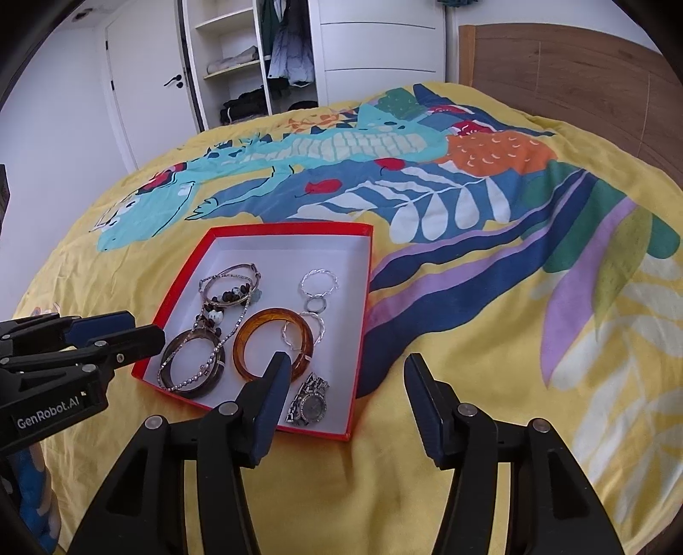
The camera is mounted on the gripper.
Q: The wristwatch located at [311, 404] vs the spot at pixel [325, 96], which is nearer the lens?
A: The wristwatch located at [311, 404].
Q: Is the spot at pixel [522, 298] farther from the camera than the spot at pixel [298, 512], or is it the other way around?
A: The spot at pixel [522, 298].
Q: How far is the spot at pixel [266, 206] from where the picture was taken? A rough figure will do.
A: 38 cm.
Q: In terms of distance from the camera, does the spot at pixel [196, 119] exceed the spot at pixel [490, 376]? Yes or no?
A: Yes.
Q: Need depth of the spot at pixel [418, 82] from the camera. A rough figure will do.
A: 110 cm.
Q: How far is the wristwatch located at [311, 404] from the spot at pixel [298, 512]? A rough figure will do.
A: 9 cm.
